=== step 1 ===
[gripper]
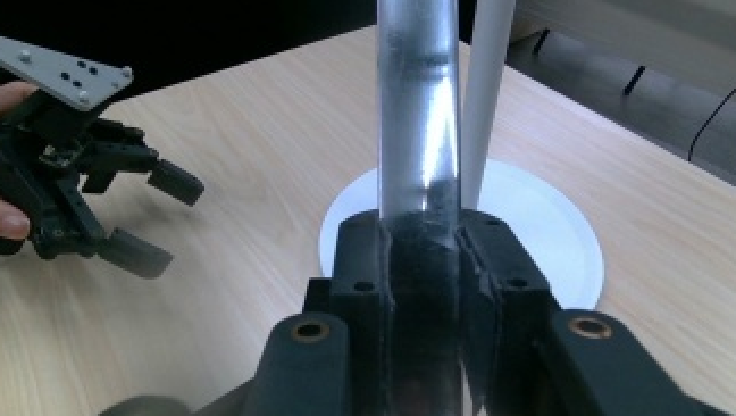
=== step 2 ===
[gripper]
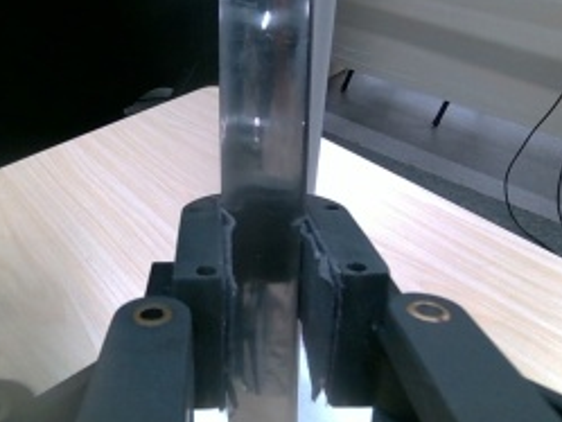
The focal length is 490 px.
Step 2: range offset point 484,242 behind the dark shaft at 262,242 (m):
0.36
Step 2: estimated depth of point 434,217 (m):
0.47
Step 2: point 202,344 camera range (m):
0.08
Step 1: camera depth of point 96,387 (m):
0.30
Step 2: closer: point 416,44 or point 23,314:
point 23,314
